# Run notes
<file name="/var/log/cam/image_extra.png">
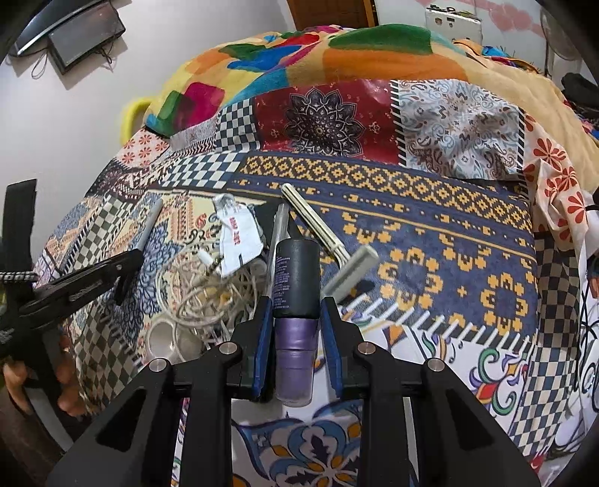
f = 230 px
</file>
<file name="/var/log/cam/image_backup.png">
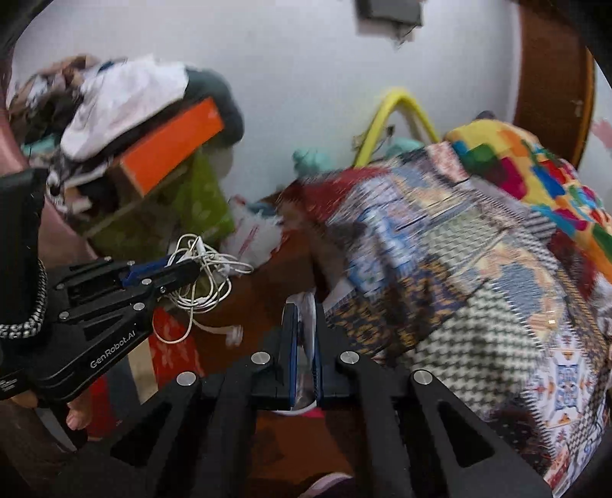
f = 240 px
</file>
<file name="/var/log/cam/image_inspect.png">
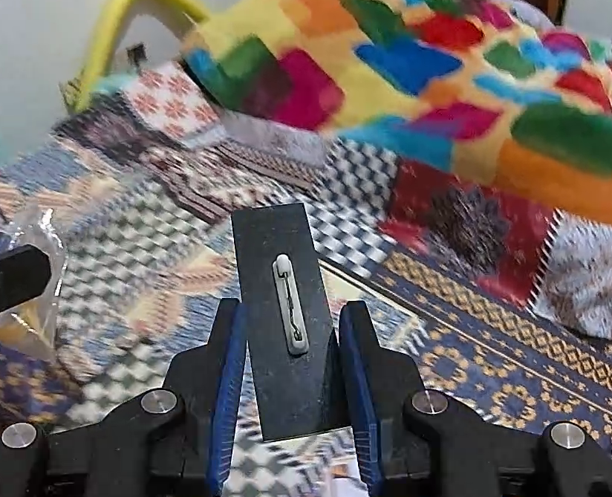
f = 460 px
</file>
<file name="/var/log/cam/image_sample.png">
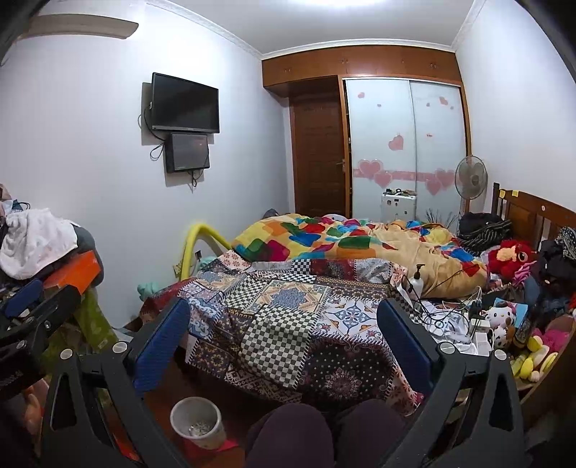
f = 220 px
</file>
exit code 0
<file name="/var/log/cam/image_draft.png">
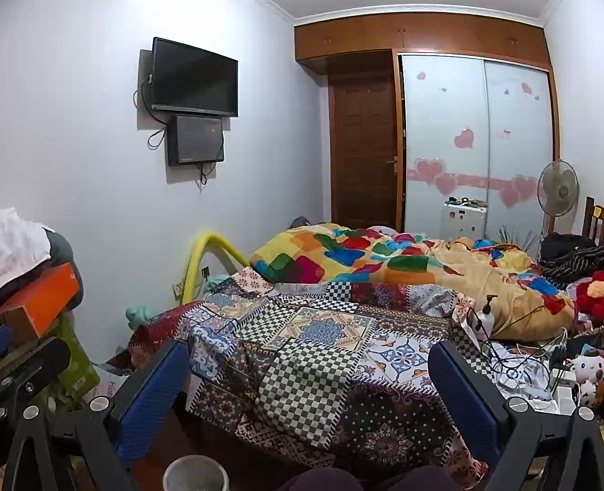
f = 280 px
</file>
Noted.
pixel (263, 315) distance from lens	85.3 cm.
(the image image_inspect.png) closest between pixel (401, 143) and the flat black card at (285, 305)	The flat black card at (285, 305).
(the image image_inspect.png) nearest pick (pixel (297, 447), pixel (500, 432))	Pixel (500, 432).
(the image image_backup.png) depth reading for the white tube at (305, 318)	10.8 cm.
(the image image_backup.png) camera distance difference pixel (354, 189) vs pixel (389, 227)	6.8 cm.
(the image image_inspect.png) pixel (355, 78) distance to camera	66.9 cm.
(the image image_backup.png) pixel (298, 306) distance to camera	11.9 cm.
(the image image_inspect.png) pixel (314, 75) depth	68.2 cm.
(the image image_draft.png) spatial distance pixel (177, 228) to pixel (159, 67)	93.4 cm.
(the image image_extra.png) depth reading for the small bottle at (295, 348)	10.3 cm.
